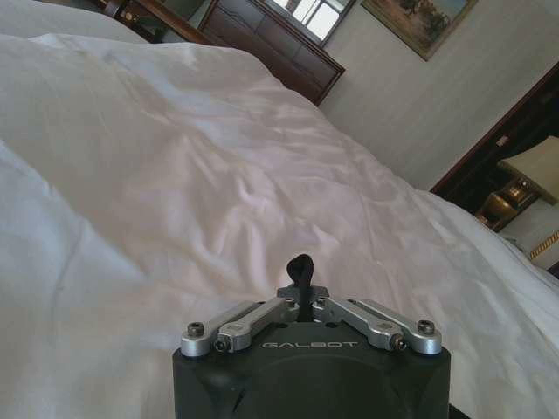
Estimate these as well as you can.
- does the point at (127,367) exceed 0.3 m in distance from the camera
Yes or no?
- No
- how far apart the point at (427,72) and the point at (534,247)
Answer in a sentence.
- Going straight from the point at (427,72) to the point at (534,247) covers 1.86 m.
- What is the range offset of the point at (375,77) behind the point at (534,247)? Answer in a sentence.
- Along the optical axis, the point at (375,77) is offset behind the point at (534,247) by 1.03 m.
- Need to know if the point at (151,80) is further from the camera than the point at (519,146). Yes or no?
- No
- I need to know if the point at (427,72) is closer than 1.6 m to the camera. Yes or no?
- No
- how far apart the point at (519,146) and the point at (381,68)
Answer in a sentence.
- The vector from the point at (519,146) to the point at (381,68) has a length of 1.52 m.
- Can you tell how far the point at (381,68) is from the camera? Answer in a sentence.
- The range from the camera to the point at (381,68) is 3.22 m.
